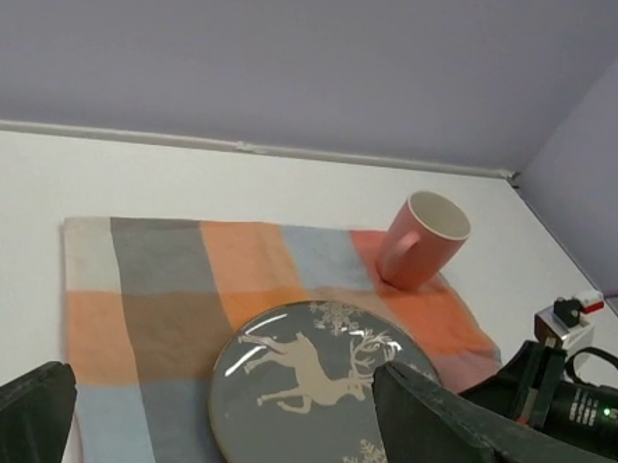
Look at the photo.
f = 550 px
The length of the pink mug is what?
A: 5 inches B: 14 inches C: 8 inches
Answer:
A: 5 inches
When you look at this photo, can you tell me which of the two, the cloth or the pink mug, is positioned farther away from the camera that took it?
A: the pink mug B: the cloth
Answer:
A: the pink mug
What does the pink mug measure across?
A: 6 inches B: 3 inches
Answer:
B: 3 inches
